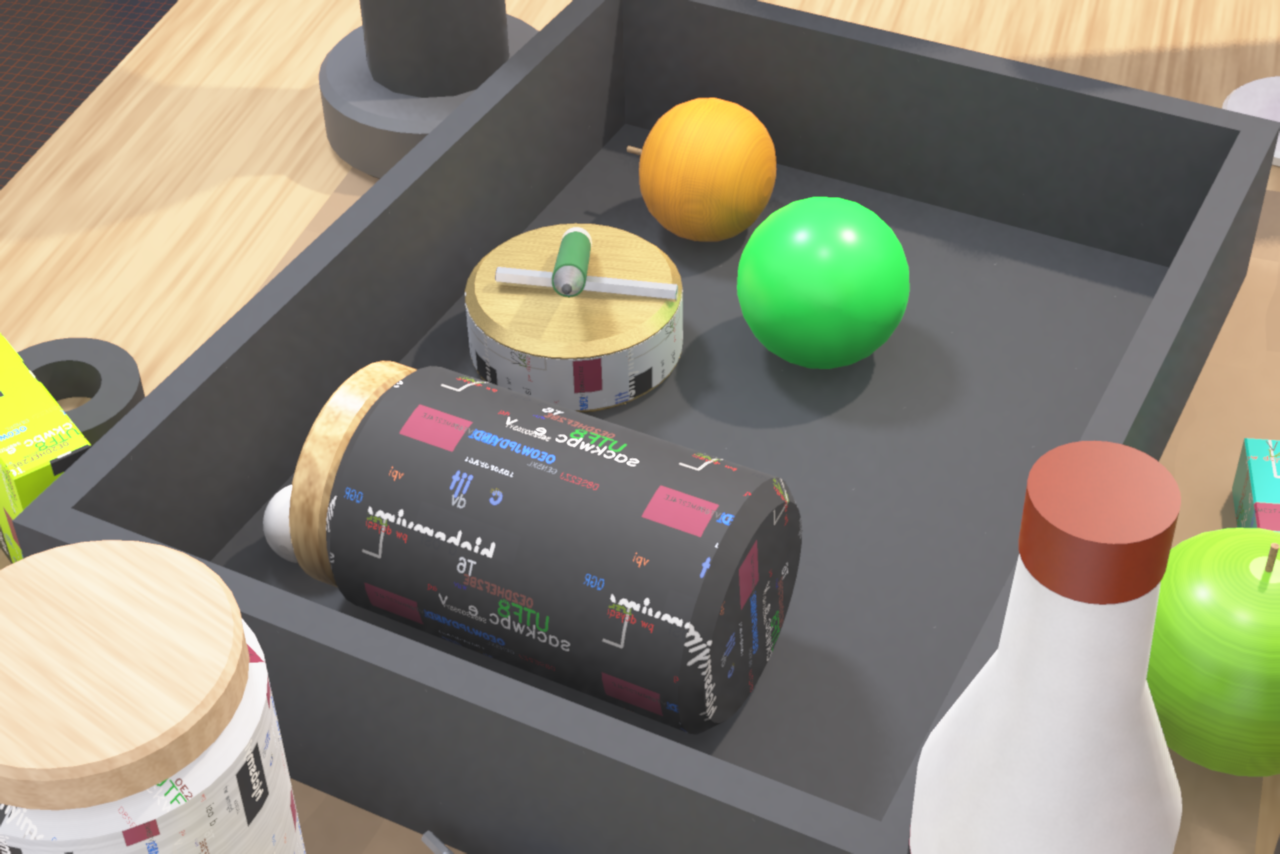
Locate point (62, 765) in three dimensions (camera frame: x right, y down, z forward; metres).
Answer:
(-0.135, 0.079, 0.459)

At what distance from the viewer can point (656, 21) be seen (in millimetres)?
873

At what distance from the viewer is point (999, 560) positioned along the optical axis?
697 millimetres

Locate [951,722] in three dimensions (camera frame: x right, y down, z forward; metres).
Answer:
(0.070, 0.067, 0.444)

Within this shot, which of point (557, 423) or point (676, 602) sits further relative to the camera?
point (557, 423)

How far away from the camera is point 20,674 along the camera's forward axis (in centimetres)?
48.1

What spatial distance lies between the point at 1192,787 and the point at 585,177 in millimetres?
398

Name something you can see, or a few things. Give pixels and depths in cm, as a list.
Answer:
- ball (823, 283): 73.3 cm
- jar (549, 540): 60.2 cm

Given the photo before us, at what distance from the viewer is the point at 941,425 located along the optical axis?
752 millimetres

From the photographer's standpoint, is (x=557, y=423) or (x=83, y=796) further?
(x=557, y=423)

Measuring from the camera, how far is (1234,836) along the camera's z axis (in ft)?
1.998

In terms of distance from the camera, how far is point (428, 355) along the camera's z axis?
31.09 inches

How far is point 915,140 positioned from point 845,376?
0.131 m

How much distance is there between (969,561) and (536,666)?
169 millimetres

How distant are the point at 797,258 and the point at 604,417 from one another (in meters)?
0.097

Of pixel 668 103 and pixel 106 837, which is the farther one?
pixel 668 103

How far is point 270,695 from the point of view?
0.509 m

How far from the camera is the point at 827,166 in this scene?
0.877 metres
